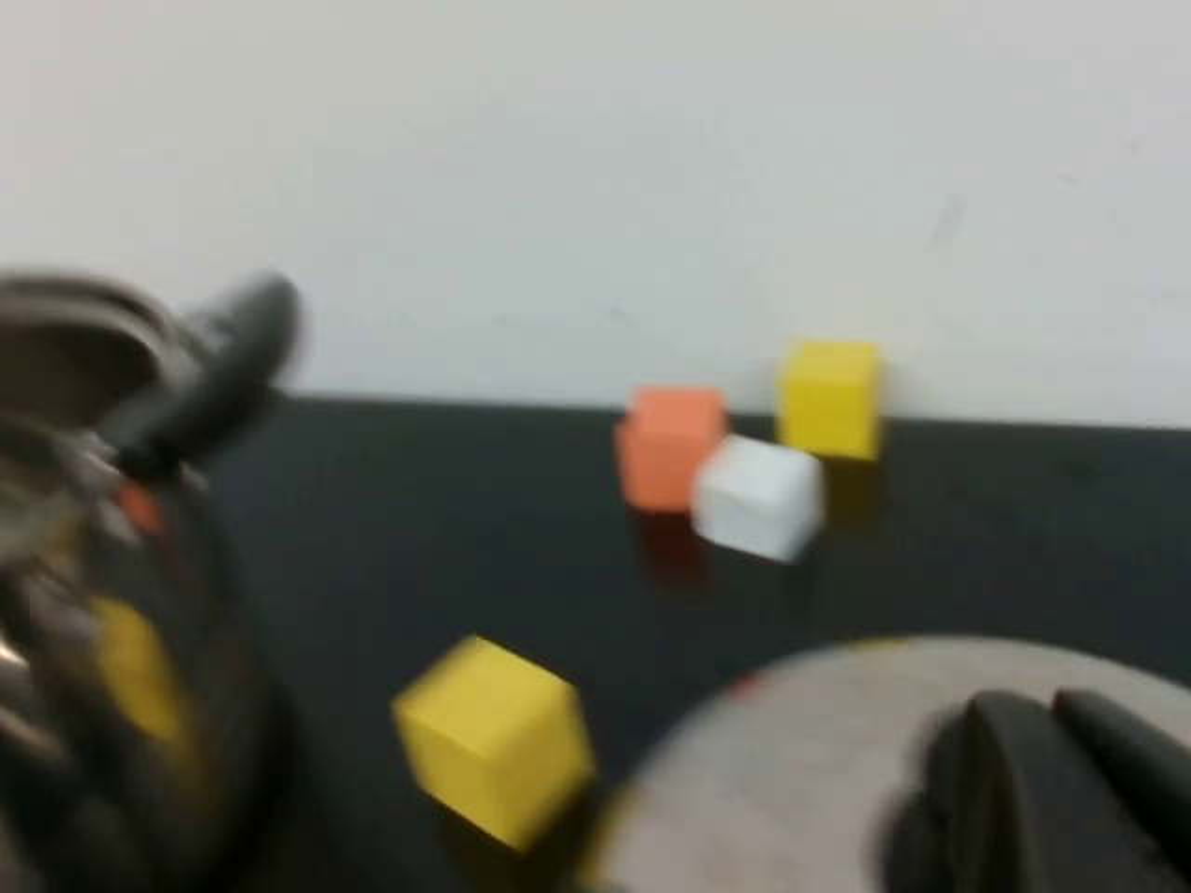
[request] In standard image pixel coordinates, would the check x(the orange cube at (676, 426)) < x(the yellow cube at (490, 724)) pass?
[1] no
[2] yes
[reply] 1
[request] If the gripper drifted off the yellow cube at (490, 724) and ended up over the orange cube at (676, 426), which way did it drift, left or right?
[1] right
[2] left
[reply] 1
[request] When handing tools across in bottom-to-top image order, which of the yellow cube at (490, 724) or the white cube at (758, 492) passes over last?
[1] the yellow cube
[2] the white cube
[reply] 2
